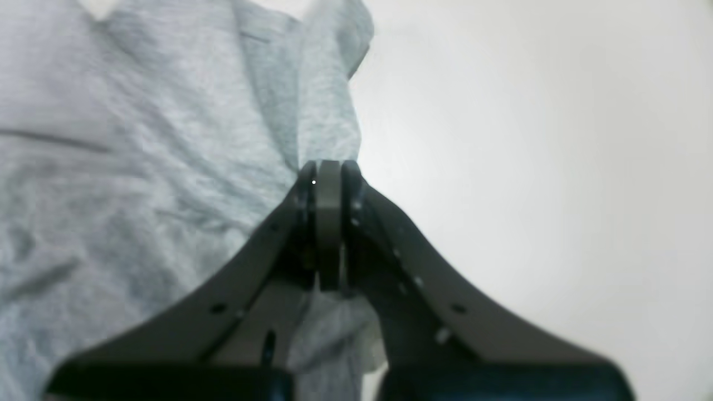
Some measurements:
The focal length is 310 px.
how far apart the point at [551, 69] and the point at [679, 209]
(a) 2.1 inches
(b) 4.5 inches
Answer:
b
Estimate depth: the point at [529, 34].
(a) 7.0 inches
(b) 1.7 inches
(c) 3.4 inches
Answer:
a
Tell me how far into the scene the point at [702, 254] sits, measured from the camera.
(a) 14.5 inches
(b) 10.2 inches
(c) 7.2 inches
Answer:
c
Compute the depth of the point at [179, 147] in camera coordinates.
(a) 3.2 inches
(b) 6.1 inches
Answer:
b
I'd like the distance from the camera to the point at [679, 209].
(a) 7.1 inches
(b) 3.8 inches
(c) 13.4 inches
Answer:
a
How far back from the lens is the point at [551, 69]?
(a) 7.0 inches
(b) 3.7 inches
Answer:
a
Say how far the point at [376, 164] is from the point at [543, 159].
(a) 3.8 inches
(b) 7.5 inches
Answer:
a
